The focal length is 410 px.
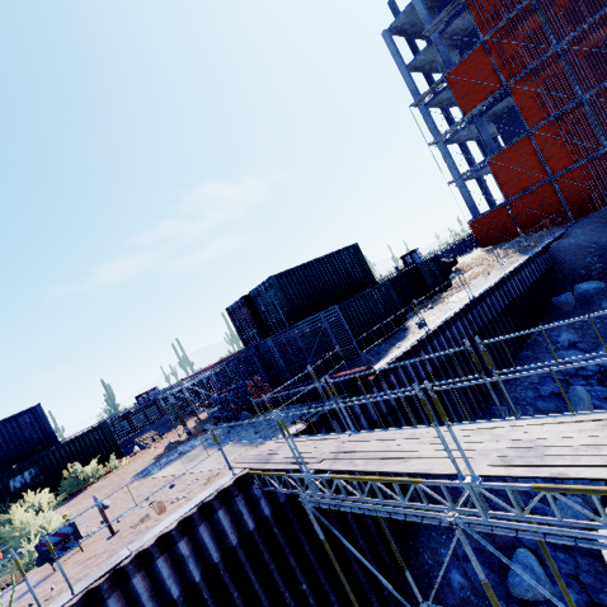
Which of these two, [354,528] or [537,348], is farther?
[537,348]

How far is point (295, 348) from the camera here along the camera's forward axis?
18.5 m

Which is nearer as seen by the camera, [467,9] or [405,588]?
[405,588]

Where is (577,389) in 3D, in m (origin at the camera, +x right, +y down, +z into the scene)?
(10.65, 3.32, 14.83)

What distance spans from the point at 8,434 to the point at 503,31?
140 ft

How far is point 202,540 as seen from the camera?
959cm

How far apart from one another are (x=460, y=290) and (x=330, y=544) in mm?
15370

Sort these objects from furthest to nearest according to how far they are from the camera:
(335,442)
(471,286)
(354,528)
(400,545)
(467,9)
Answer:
(467,9) → (471,286) → (400,545) → (354,528) → (335,442)

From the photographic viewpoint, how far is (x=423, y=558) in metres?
12.1

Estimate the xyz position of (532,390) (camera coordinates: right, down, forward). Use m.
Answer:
(9.85, 3.72, 16.53)

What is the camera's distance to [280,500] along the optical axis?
10.8 m

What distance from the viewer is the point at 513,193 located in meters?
32.4

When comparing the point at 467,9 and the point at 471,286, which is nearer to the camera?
the point at 471,286

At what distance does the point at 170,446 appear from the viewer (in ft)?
65.7

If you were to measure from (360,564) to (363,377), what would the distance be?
5279 millimetres

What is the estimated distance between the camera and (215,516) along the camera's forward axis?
32.5ft

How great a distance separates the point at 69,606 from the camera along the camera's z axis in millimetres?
8128

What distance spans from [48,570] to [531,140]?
39517 millimetres

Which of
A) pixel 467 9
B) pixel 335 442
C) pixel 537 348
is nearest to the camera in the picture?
pixel 335 442

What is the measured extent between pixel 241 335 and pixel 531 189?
27.8 meters

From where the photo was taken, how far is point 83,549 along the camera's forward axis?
11.4m

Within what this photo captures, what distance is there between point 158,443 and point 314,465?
64.6ft

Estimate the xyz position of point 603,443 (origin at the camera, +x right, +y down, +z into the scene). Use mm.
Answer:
(3442, 1603, 4346)
